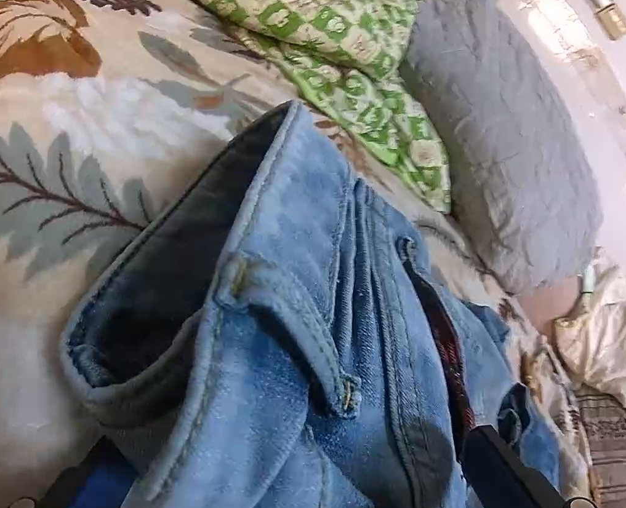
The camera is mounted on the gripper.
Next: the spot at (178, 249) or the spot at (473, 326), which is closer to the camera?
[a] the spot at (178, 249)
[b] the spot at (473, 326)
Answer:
a
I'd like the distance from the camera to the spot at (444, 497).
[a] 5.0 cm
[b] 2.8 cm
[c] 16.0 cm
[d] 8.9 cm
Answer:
d
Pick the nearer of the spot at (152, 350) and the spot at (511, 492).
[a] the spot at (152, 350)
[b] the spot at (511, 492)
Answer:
b
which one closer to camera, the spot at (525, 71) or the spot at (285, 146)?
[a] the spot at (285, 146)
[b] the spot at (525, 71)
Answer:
a
